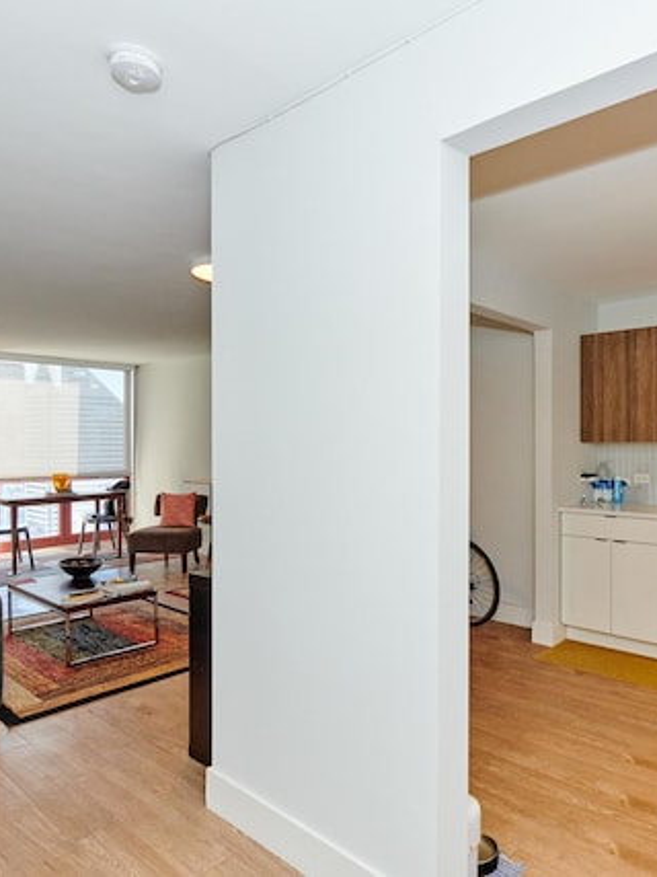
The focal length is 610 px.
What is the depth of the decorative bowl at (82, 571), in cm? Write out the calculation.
Edge pixels: (58, 563), (102, 563)
Actual size ≈ 30.6 cm
Size in pixels = 102 − 58 = 44 px
Distance from the camera = focal length × actual size / size in pixels = 610 × 30.6 / 44 = 424.2 cm
